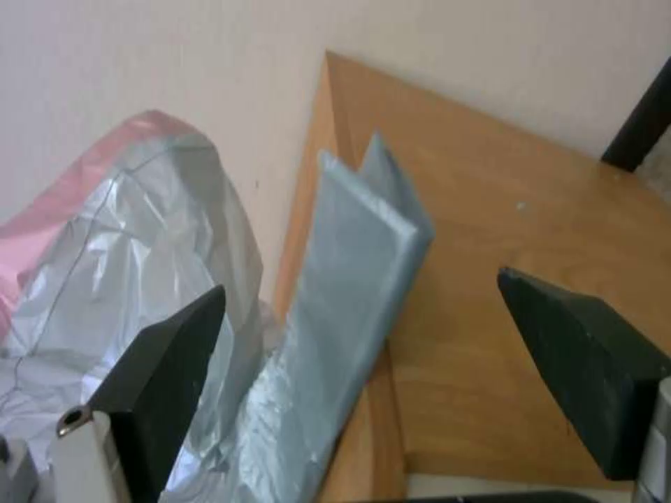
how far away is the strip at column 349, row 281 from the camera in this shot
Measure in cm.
13.8cm
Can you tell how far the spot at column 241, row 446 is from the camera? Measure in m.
0.187m
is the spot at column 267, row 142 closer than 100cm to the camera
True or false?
true
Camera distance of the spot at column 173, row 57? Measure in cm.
39.6cm
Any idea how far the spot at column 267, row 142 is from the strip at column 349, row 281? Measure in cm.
35.6cm
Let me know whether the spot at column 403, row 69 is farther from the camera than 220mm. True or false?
true
